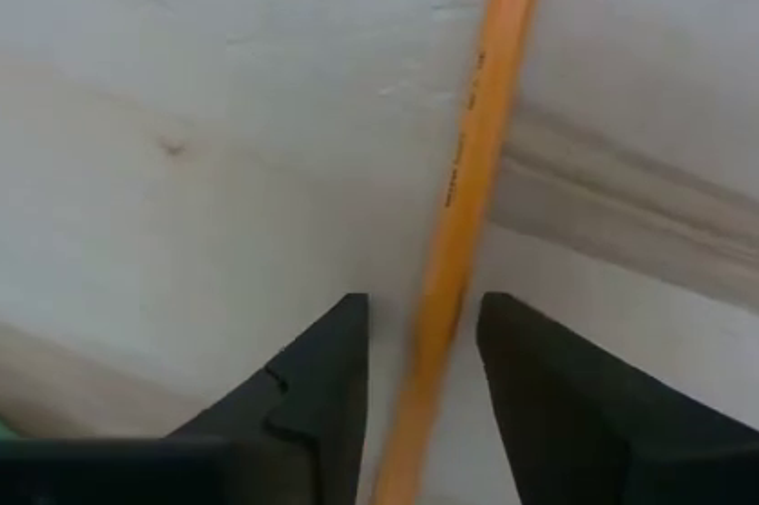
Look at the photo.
- what in-plane offset gets the end effector aligned with the orange pencil at (x=471, y=143) in the wrist cam view
Answer in a sentence.
- In the plane normal to the approach direction, the tool must move to align with the orange pencil at (x=471, y=143) by 0.6 cm right and 3.3 cm up.
